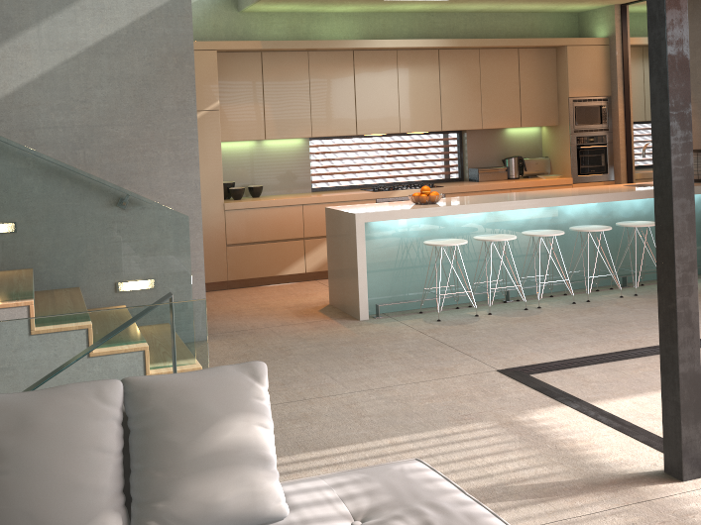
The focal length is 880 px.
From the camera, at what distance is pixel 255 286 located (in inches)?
365

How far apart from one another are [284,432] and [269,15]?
5.94 meters

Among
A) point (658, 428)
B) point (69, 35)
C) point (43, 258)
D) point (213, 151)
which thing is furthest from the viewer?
point (213, 151)

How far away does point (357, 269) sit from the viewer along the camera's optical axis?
7414 mm

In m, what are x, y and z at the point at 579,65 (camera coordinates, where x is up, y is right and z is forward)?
(2.34, 2.73, 10.25)

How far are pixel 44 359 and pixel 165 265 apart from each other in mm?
2250

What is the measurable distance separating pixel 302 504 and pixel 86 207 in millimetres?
2941

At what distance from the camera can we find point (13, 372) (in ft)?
10.7

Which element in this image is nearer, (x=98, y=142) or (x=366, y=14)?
(x=98, y=142)

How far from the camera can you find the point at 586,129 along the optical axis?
10.4m

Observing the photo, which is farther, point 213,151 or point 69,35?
point 213,151

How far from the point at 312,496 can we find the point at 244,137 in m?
6.58

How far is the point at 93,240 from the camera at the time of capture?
5.36m

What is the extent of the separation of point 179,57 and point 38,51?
3.42 feet

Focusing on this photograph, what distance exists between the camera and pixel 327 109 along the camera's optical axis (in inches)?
374

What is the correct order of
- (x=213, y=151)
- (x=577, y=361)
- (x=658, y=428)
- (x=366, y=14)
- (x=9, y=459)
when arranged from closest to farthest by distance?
(x=9, y=459), (x=658, y=428), (x=577, y=361), (x=213, y=151), (x=366, y=14)

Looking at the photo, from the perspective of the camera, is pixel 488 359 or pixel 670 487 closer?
pixel 670 487

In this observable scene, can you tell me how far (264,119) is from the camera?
928 centimetres

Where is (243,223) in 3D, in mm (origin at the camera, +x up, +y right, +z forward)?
(408, -1111, 9111)

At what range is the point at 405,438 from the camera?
4.71 m

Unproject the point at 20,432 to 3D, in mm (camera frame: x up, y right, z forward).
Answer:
(-491, -964, 2641)

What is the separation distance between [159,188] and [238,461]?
14.0 ft

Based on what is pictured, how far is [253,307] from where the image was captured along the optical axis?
821cm
